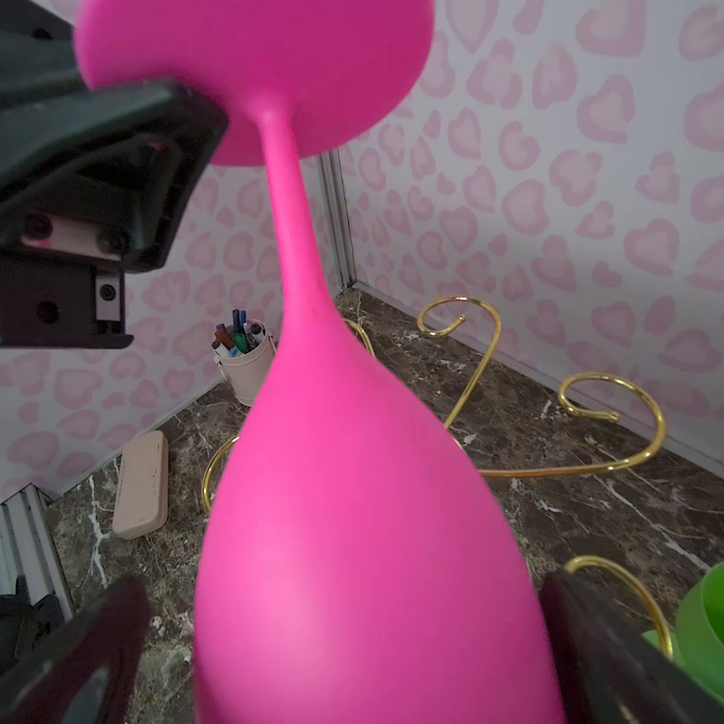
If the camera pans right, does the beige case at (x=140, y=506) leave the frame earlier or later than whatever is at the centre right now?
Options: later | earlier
earlier

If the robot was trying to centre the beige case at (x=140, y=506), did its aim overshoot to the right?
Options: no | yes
yes

